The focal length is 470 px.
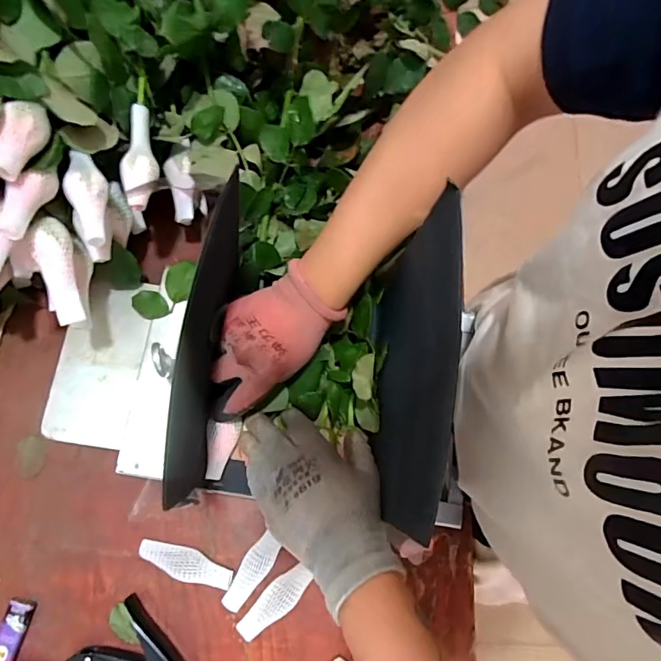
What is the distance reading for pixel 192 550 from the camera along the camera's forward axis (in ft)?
1.42

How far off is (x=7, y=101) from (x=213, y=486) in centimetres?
35.0

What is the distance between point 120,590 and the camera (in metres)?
0.43

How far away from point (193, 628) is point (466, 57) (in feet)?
1.68

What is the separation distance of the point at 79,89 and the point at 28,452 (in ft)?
1.13

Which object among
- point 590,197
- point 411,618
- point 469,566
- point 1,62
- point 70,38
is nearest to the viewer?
point 590,197

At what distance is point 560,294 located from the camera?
0.926ft

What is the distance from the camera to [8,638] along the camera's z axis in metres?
0.40

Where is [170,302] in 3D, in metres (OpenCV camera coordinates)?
(-0.168, -0.028, 0.490)

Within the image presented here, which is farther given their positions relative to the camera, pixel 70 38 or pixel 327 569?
pixel 70 38

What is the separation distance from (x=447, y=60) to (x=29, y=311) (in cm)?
46.5

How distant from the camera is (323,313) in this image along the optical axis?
40.1cm

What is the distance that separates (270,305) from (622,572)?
0.29m

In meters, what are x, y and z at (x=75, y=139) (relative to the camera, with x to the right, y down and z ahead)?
(-0.213, -0.158, 0.395)

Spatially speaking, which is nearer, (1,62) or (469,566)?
(1,62)

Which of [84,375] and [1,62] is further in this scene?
[84,375]

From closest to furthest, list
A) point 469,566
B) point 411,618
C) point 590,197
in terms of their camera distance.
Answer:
point 590,197 → point 411,618 → point 469,566

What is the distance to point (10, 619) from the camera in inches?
15.89

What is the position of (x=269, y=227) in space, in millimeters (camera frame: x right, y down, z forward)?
(-64, -105, 492)

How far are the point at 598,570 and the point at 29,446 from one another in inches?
19.47

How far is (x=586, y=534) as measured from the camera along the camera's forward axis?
210 mm

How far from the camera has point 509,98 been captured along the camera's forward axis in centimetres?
31.3

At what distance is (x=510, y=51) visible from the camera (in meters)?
0.30
